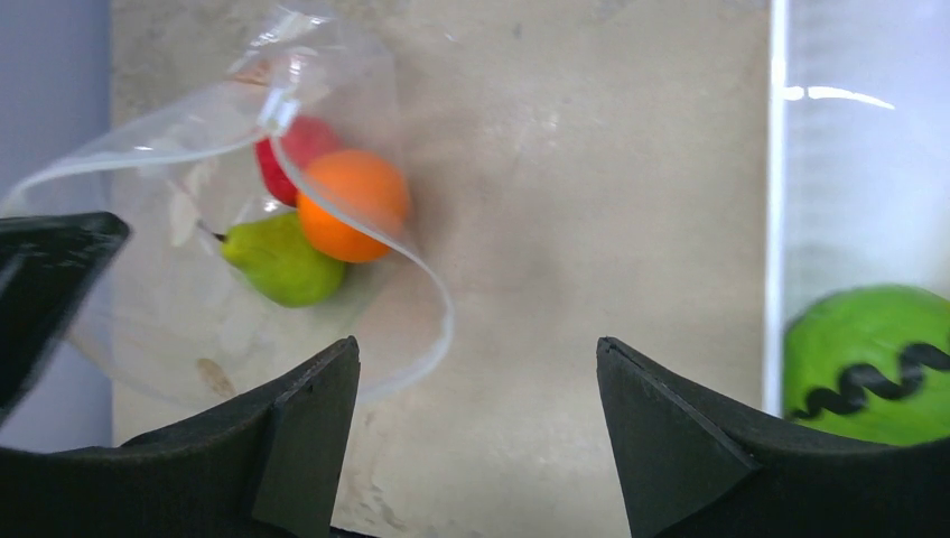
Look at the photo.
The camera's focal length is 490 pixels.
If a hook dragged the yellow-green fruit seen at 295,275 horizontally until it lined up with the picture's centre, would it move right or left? right
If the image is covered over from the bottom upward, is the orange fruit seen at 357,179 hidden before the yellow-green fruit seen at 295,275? no
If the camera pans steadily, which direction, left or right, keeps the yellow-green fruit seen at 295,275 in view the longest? left
